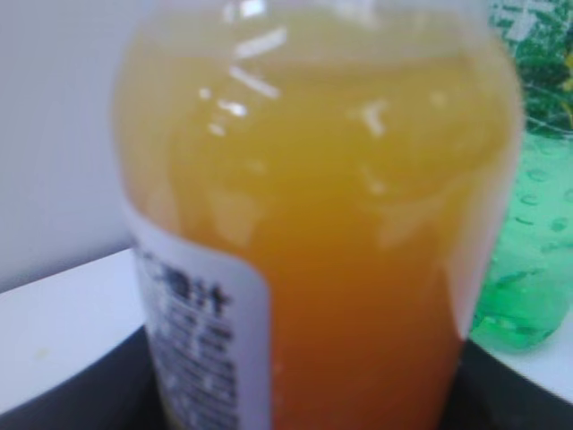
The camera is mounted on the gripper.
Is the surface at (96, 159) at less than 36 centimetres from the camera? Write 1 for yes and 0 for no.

1

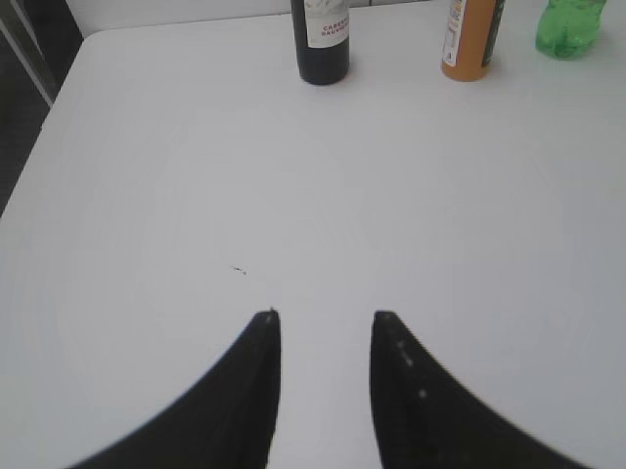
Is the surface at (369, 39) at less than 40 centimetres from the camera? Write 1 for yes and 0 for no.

0

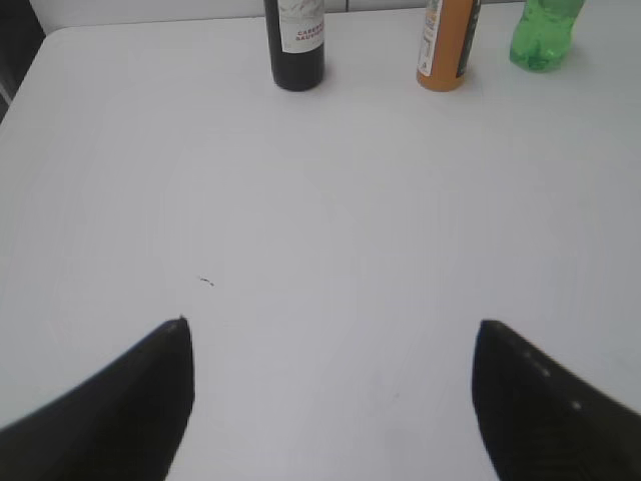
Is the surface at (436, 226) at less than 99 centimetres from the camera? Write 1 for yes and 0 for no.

1

